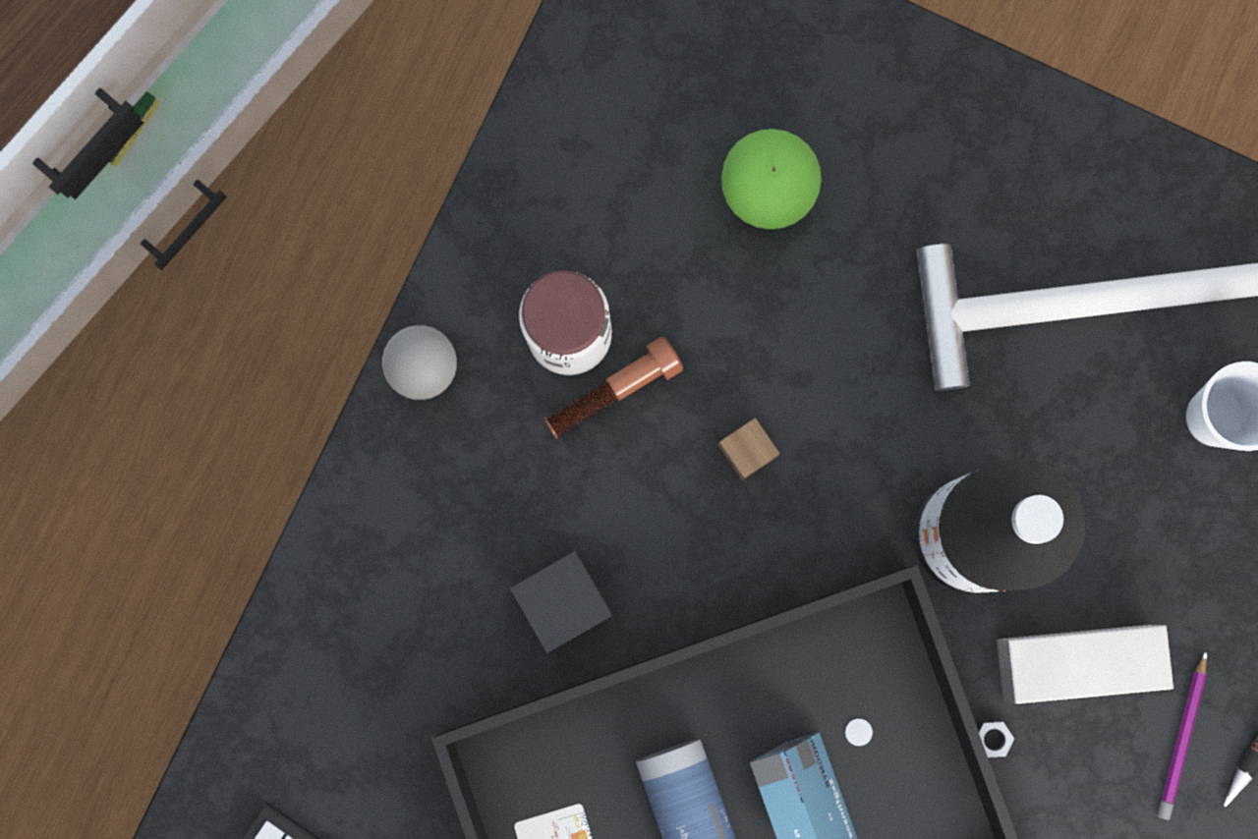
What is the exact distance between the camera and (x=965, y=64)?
69.67 inches

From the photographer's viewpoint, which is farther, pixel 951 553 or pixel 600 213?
pixel 600 213

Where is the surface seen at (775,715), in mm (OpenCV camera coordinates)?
(113, 227, 1725)

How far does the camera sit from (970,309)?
1.727 metres

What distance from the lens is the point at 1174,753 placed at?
5.631 feet

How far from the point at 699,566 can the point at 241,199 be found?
3.318 ft

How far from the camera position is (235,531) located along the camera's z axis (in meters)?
2.512

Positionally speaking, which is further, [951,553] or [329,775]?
[329,775]

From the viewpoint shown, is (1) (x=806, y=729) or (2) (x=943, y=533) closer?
(2) (x=943, y=533)

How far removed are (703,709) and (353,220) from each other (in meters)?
1.000

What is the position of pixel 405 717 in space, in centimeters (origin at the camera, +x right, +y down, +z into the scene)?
(-17.2, 22.9, 173.0)

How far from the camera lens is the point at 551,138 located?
1768 mm

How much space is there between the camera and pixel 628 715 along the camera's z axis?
1.726m

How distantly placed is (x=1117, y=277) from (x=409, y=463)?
57.0 cm

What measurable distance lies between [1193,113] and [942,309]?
94.4 centimetres

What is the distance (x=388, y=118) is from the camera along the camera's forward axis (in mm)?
2551

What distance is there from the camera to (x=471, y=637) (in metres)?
1.735
